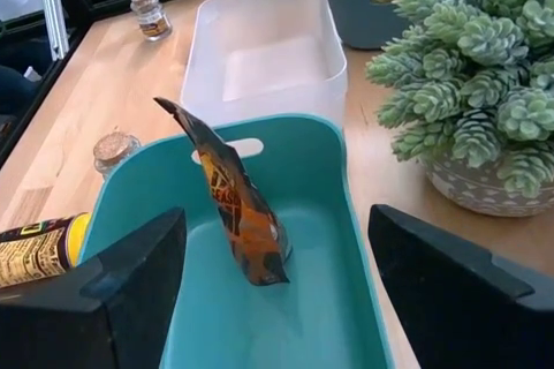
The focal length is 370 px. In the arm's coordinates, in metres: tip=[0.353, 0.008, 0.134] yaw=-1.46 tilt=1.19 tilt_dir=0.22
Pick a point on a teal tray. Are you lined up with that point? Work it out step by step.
Teal tray: at (301, 324)
Spot straight below the gripper: below the picture
Error right in the picture ≈ -0.009 m
Error up in the picture ≈ 0.025 m
Picture right, in the arm's axes = (cos(yaw), sin(yaw)) = (cos(-1.46), sin(-1.46)) = (0.111, -0.994)
Picture up, in the arm's axes = (-sin(yaw), cos(yaw)) = (0.994, 0.111)
Move = error right * picture right + error up * picture up = -0.009 * (0.111, -0.994) + 0.025 * (0.994, 0.111) = (0.024, 0.012) m
New position = tip + move = (0.353, 0.008) + (0.024, 0.012) = (0.377, 0.020) m
Distance to move = sqrt(0.024^2 + 0.012^2) = 0.027 m
Lined up (within 0.02 m)? 0.027 >= 0.02, so no
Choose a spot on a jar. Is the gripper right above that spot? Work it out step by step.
Jar: at (119, 144)
Spot straight below the gripper: below the picture
Error right in the picture ≈ -0.124 m
Error up in the picture ≈ 0.151 m
Picture right, in the arm's axes = (cos(yaw), sin(yaw)) = (cos(-1.46), sin(-1.46)) = (0.111, -0.994)
Picture up, in the arm's axes = (-sin(yaw), cos(yaw)) = (0.994, 0.111)
Move = error right * picture right + error up * picture up = -0.124 * (0.111, -0.994) + 0.151 * (0.994, 0.111) = (0.136, 0.140) m
New position = tip + move = (0.353, 0.008) + (0.136, 0.140) = (0.489, 0.148) m
Distance to move = sqrt(0.136^2 + 0.140^2) = 0.195 m
Lined up (within 0.02 m)? 0.195 >= 0.02, so no
